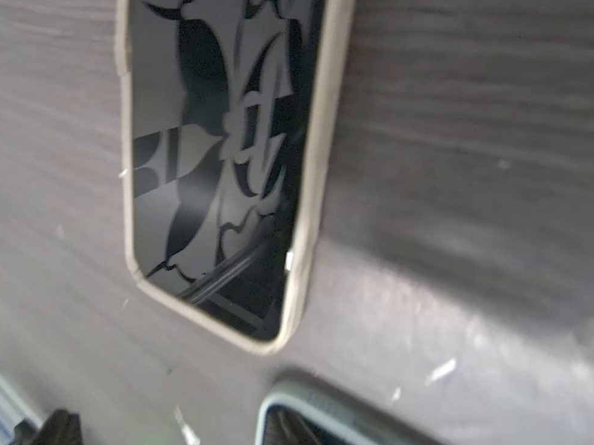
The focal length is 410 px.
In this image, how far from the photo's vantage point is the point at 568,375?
0.405 ft

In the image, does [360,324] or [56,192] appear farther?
[56,192]

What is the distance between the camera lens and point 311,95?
12.0cm

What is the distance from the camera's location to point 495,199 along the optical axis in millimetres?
116

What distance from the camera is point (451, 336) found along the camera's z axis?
5.25 inches

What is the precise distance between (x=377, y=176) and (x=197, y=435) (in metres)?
0.16

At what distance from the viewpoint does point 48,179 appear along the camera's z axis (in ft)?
0.66

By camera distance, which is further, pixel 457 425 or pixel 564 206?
pixel 457 425

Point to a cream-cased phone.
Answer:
[224, 82]

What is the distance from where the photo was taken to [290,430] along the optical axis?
90mm

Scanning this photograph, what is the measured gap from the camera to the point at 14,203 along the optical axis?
229mm

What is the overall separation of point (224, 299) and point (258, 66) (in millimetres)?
87

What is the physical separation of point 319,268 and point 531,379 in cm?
5.9

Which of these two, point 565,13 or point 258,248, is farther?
point 258,248

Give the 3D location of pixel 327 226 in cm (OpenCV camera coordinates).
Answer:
(0.8, 0.1, 13.9)

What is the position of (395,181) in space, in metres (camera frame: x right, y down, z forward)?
(0.026, -0.011, 0.124)

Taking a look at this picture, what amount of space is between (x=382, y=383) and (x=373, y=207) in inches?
2.26

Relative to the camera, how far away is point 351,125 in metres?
0.12
